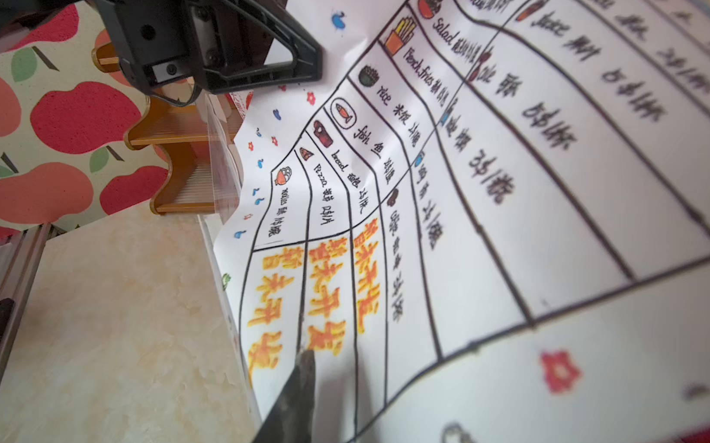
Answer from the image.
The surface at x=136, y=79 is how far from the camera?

13.5 cm

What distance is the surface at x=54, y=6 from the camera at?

15.0 cm

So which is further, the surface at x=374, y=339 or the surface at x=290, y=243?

the surface at x=290, y=243

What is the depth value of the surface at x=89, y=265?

59.1 cm

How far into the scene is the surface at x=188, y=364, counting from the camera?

43.7 cm

